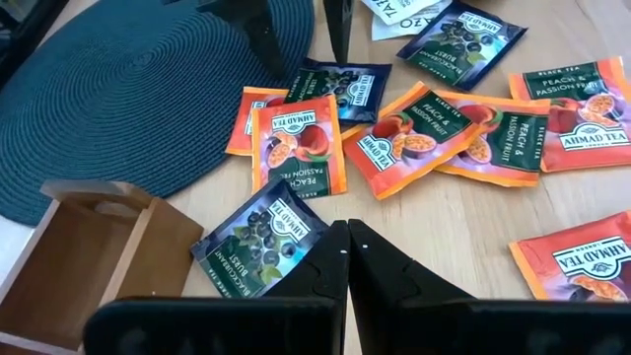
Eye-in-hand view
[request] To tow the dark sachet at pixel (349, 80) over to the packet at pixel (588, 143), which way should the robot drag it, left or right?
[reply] Right
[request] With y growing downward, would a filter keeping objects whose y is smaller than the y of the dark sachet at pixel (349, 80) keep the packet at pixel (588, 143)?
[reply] No
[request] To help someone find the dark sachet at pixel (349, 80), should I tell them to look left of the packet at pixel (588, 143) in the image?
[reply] Yes
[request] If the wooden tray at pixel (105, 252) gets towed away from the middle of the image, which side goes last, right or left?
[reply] Right
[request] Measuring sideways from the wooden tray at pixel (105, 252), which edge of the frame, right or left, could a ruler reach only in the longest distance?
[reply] Right
